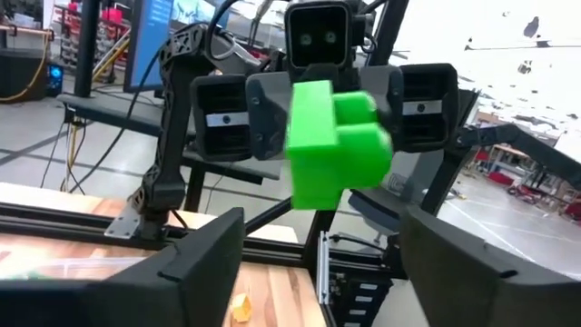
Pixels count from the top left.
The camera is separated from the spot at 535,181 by 484.7cm.
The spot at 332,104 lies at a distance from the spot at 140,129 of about 102.0cm.
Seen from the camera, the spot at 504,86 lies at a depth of 365.3cm.
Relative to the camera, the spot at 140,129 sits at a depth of 99.6cm.
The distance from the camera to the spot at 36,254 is 52.7cm.
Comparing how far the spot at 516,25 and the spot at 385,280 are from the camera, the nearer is the spot at 385,280.
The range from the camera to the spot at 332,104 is 13.5cm.
